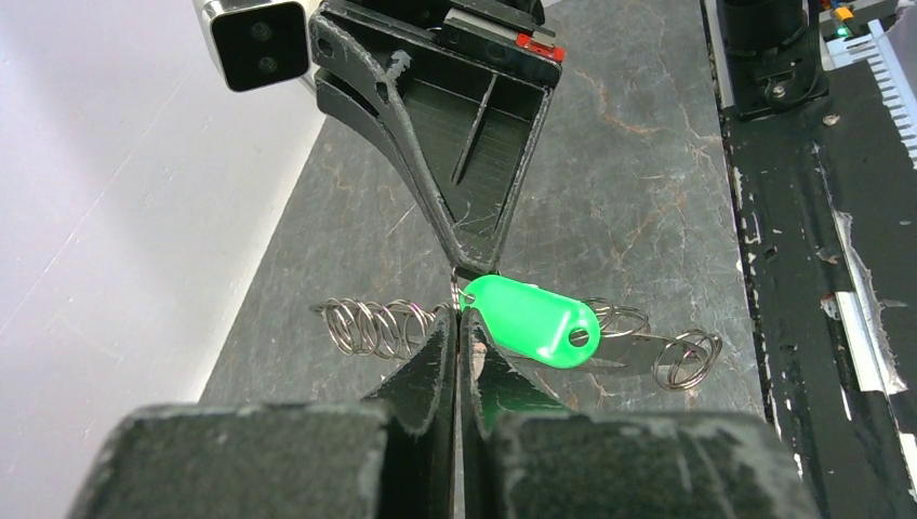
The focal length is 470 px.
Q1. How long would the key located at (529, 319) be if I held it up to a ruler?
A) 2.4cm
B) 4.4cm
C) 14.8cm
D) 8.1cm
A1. B)

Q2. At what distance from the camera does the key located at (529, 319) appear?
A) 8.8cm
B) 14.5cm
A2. B)

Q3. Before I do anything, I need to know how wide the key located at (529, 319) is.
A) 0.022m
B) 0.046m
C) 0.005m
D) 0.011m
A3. A)

